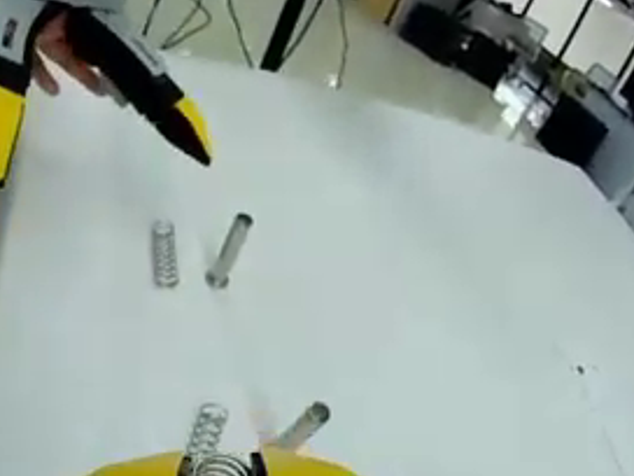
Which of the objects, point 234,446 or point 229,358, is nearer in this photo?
point 234,446

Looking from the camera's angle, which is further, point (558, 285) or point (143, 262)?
point (558, 285)

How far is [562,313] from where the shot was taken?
0.528 m

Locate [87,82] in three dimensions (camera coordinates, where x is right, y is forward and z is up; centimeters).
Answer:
(-15.8, 30.9, 11.2)

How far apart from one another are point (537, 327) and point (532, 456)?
166 mm

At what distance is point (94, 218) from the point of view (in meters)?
0.326

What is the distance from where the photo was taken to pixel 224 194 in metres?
0.411

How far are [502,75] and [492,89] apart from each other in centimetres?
20.1

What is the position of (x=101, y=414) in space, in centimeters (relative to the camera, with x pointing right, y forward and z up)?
(-10.8, 22.7, -9.3)

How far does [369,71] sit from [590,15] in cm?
338.0

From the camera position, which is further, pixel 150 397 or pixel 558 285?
pixel 558 285

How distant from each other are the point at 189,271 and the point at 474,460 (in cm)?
24.4

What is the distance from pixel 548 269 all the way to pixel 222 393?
48.4 cm

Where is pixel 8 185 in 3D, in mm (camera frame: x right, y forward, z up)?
(-224, 310, 40)

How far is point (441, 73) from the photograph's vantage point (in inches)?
186.39

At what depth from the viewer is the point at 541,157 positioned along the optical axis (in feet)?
3.275

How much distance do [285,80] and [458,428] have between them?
0.509 metres

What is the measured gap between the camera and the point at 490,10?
16.010 feet

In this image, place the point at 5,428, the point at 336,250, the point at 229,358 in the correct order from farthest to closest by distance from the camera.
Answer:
the point at 336,250 > the point at 229,358 > the point at 5,428

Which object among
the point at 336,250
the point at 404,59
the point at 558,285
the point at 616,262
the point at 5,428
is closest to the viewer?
the point at 5,428

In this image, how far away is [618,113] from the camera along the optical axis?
4.051 meters

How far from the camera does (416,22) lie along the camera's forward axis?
16.002ft

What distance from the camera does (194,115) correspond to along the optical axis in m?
0.317
